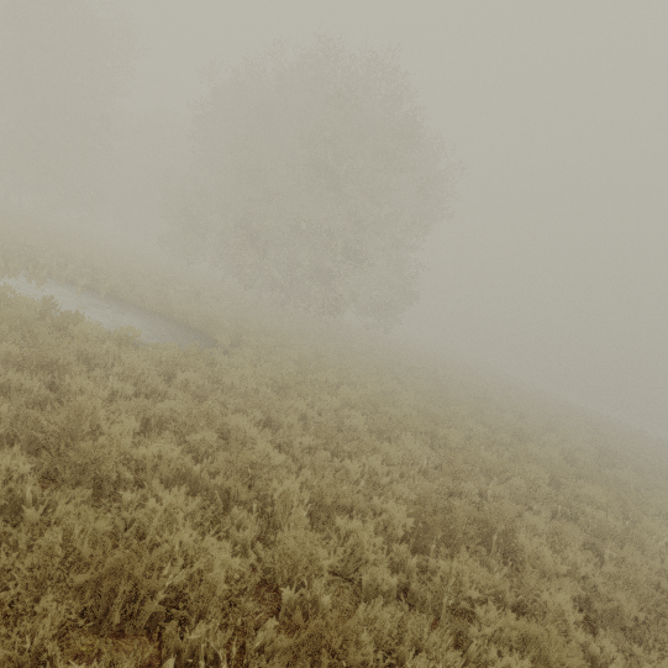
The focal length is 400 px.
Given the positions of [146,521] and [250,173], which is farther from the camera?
[250,173]

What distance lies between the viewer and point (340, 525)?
15.1ft

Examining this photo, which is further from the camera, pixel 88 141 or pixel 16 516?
pixel 88 141

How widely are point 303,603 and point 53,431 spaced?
3608 mm

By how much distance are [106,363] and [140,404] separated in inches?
91.7

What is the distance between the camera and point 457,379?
26199 millimetres

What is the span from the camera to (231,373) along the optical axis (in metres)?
8.29

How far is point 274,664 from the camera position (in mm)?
2771

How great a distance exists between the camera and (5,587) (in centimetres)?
291

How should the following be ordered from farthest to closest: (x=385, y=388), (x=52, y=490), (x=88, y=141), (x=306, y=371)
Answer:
(x=88, y=141)
(x=385, y=388)
(x=306, y=371)
(x=52, y=490)

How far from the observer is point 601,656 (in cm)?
444

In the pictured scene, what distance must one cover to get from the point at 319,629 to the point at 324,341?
17.8 metres

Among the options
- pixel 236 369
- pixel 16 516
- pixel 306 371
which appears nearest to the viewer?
pixel 16 516

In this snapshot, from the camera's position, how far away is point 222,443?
6.07 metres

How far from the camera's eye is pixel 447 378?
23.0 meters

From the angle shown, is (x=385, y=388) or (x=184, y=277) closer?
(x=385, y=388)

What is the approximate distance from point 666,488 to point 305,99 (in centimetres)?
2659

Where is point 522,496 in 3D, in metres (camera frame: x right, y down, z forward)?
(3.79, 3.31, 8.14)

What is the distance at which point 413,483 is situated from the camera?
7021 millimetres
